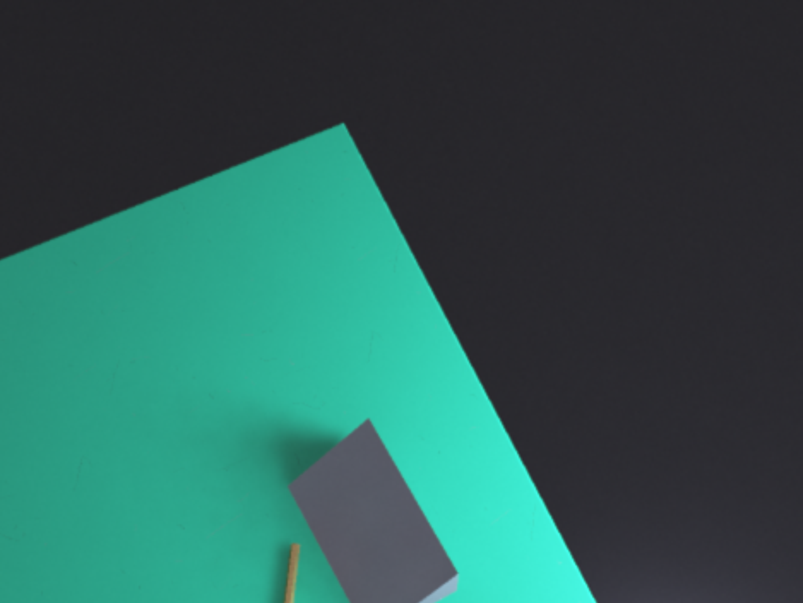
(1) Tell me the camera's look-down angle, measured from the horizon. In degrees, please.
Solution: 65
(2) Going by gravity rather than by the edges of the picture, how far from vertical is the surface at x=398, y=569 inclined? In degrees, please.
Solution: 53
